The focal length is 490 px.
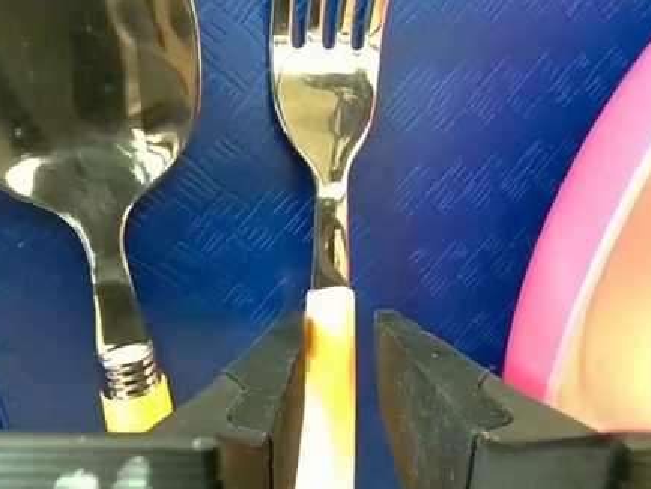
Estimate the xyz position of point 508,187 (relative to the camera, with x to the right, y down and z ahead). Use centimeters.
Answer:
(4.9, -1.5, 13.2)

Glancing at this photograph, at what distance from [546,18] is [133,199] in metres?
0.10

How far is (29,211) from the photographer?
8.6cm

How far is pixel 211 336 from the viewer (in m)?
0.11

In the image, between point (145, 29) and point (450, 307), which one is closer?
point (145, 29)

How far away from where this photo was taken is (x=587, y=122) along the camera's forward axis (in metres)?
0.13

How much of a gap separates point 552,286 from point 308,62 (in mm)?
69

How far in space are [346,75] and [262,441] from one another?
0.247 feet

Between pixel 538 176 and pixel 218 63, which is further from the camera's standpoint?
pixel 538 176

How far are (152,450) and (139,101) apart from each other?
0.214 feet

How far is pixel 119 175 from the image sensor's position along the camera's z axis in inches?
3.38

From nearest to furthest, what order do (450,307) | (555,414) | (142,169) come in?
(555,414)
(142,169)
(450,307)

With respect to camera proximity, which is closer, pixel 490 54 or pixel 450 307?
pixel 490 54

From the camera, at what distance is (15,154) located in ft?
0.26

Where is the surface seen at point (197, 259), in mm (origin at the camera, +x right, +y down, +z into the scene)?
(-28, 3, 104)

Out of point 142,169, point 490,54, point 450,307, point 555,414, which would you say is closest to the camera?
point 555,414

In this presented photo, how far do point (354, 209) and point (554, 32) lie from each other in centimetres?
6.6

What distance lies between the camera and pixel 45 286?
9.3 centimetres

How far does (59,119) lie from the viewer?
7.8 centimetres

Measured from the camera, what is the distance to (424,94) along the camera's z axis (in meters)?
0.11

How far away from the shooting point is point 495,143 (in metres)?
0.13

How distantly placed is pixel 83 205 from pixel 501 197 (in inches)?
4.01

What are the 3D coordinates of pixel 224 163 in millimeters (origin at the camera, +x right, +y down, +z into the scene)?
(-21, -17, 101)
